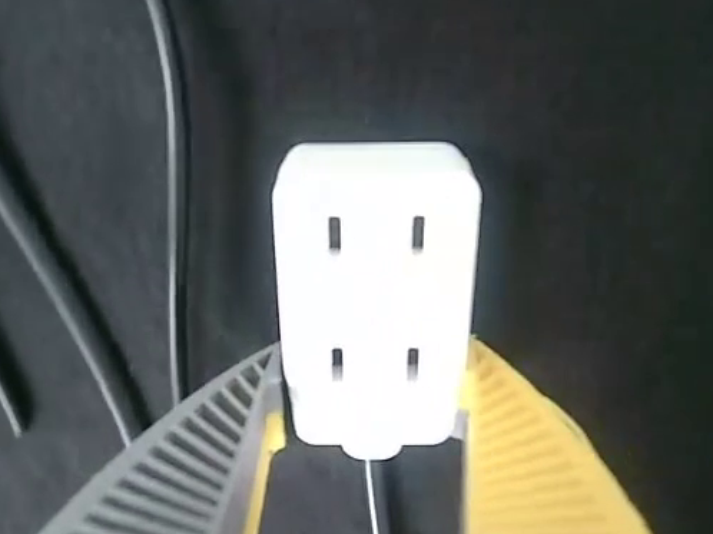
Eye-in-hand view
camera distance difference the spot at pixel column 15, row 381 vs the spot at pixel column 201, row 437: 3.1 centimeters
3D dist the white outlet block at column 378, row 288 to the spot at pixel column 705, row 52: 6.3 centimeters
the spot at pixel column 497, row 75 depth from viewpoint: 10.5 centimeters
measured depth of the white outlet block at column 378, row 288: 9.8 centimeters
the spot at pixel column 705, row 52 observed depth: 10.4 centimeters
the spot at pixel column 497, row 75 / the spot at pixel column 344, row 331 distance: 4.8 centimeters
